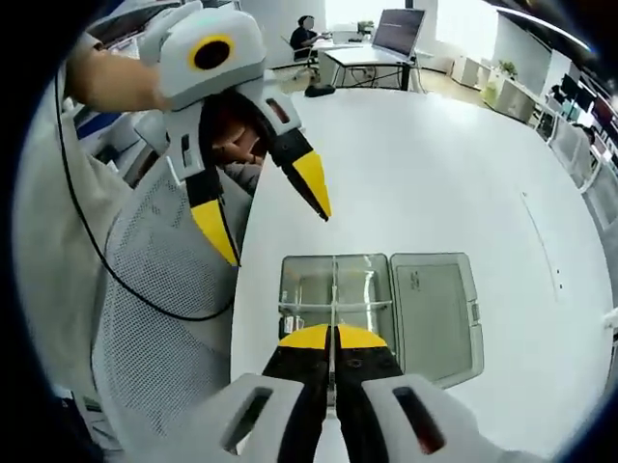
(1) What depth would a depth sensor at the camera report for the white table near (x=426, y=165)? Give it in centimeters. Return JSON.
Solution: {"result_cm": 34.9}
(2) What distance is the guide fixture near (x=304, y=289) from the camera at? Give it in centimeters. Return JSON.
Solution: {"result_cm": 25.0}
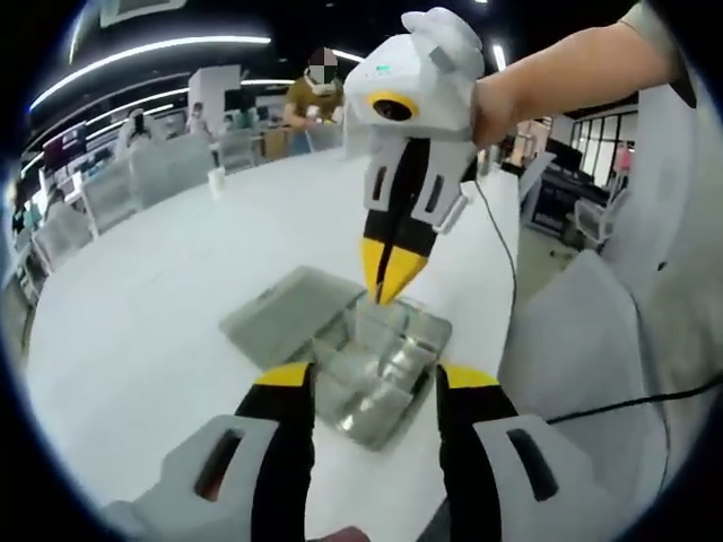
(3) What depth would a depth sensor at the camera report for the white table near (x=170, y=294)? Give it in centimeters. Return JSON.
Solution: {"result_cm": 31.0}
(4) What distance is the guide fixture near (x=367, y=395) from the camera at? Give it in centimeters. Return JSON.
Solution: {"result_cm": 22.4}
